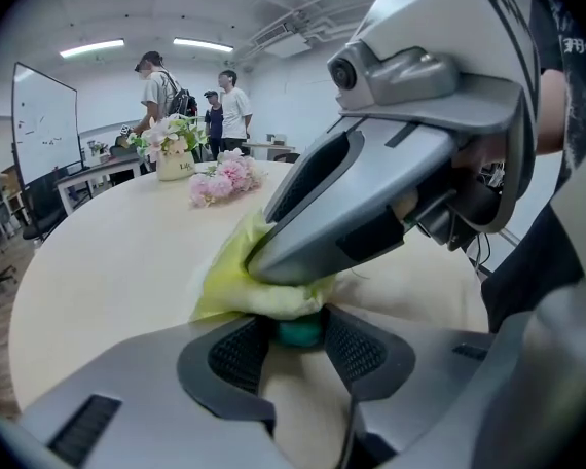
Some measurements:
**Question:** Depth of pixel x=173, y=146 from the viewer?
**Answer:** Judging by eye, pixel x=173, y=146 is 33.5 cm from the camera.

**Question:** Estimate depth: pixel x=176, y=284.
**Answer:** From where the picture was taken, pixel x=176, y=284 is about 12.2 cm away.

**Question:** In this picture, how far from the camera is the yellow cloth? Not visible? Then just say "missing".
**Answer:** Relative to the camera, the yellow cloth sits at a depth of 9.1 cm.

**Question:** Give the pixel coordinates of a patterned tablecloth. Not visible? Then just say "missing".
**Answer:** missing

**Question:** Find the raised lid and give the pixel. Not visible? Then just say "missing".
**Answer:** missing

